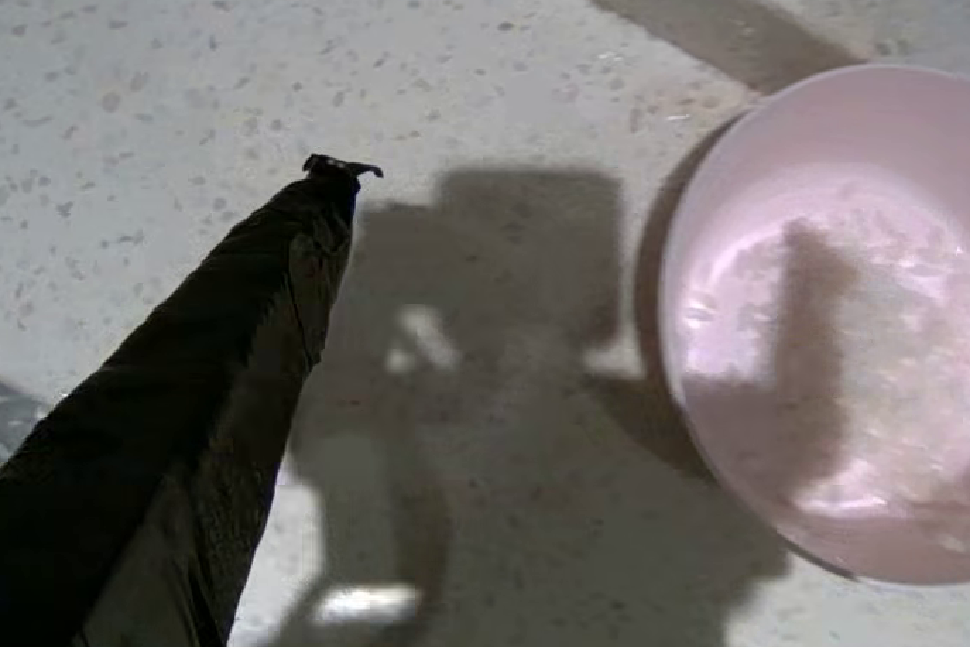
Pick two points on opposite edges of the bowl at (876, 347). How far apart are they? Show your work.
True size ≈ 12.8 cm
Edge pixels: (873, 65), (880, 579)
Apparent size = √((880 − 873)² + (579 − 65)²) = 514 px
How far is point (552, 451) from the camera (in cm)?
24.3
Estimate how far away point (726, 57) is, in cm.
26.4
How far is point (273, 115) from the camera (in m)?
0.245
